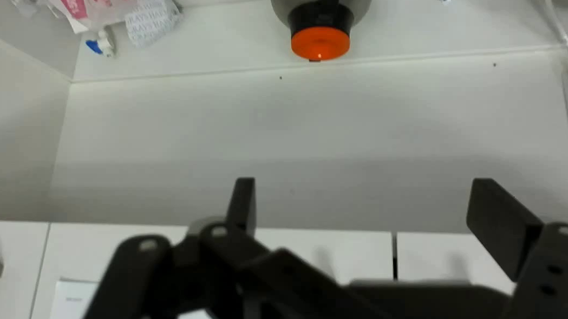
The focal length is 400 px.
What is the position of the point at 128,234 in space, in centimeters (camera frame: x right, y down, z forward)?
(-14.9, 7.2, 38.3)

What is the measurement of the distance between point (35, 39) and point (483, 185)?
853mm

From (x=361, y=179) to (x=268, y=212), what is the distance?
167 mm

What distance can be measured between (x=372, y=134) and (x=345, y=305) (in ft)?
2.045

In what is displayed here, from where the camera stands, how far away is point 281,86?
0.742 meters

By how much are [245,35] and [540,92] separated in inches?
20.91

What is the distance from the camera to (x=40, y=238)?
16.04 inches

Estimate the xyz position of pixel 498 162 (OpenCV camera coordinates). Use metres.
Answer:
(0.338, 0.004, 0.623)

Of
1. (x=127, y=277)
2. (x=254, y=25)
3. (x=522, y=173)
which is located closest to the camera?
(x=127, y=277)

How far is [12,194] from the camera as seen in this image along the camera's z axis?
2.391ft

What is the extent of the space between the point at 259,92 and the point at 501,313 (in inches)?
27.38

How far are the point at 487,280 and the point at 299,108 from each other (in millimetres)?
475

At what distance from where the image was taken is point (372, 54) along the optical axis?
2.357 feet

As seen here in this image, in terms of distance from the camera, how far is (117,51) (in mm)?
843

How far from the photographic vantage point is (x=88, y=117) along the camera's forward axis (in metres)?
0.819

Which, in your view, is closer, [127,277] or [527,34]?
[127,277]

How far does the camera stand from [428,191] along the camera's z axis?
63.3 centimetres

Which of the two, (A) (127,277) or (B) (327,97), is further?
(B) (327,97)

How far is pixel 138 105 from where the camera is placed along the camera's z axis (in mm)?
800

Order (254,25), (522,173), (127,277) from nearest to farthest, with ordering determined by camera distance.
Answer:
1. (127,277)
2. (522,173)
3. (254,25)

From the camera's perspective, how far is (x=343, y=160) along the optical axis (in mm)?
680

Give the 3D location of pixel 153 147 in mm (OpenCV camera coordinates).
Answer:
(-251, -24, 767)
